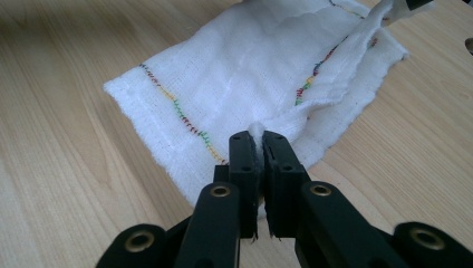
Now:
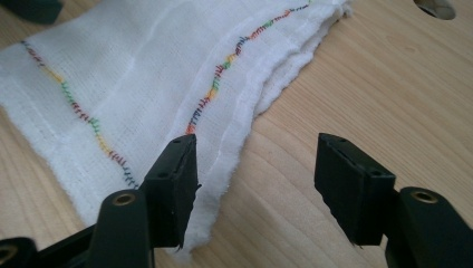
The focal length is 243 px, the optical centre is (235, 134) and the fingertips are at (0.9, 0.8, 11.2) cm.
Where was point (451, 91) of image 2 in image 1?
out of view
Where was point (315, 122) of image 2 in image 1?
[377, 159]
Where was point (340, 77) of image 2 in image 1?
[399, 118]
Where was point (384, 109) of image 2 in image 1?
[440, 153]
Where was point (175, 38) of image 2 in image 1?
[264, 62]
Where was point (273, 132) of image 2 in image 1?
[340, 164]
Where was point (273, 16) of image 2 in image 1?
[337, 45]
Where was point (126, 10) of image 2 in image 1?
[226, 36]
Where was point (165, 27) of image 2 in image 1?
[256, 54]
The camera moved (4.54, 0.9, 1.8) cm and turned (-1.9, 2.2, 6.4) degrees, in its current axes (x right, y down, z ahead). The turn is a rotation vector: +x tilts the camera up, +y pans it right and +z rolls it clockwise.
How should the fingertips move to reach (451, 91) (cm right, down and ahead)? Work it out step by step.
In image 1: out of view, so can't triangulate
Estimated depth: about 20.1 cm
Right of the camera: about 18.1 cm
Down from the camera: about -3.7 cm
Offset = (right, down, depth) - fingertips = (18.1, -3.7, 20.1) - (0.9, 0.8, 11.2) = (17.2, -4.5, 8.9) cm
Is that point where the fingertips would close? no
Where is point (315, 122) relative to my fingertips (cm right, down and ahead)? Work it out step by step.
In image 1: (377, 159)
Lens distortion: small
Corrected for the turn = (377, 159) rotated by (1.9, -2.2, -6.4) degrees = (366, 135)
Disparity in x = 366 - 315 = 51 px
Pixels from centre = 366 - 235 = 131 px
Depth = (focal length * move right - pixels from centre * move ahead) / disparity = (243 * 4.54 - 131 * 1.8) / 51 = (1103.22 - 235.8) / 51 = 867.42 / 51 = 17.0 cm
Right of the camera = (x - centre x) * depth / focal length = (315 - 235) * 17.0 / 243 = 5.6 cm
Down from the camera = (y - centre y) * depth / focal length = (122 - 134) * 17.0 / 243 = -0.8 cm
Offset = (right, down, depth) - fingertips = (5.6, -0.8, 17.0) - (0.9, 0.8, 11.2) = (4.7, -1.6, 5.8) cm
Is that point where the fingertips would close? no
